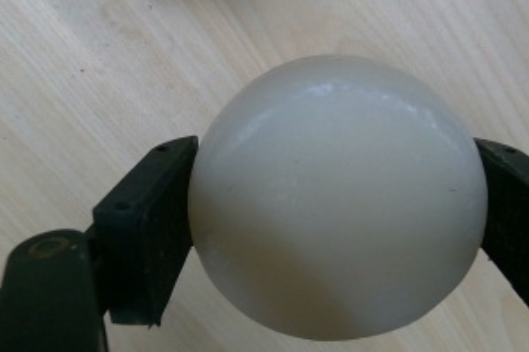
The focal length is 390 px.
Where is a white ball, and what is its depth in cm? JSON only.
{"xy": [336, 188], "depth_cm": 7.7}
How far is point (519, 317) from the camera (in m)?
0.226
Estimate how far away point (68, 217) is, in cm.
19.2
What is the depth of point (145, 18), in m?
0.171
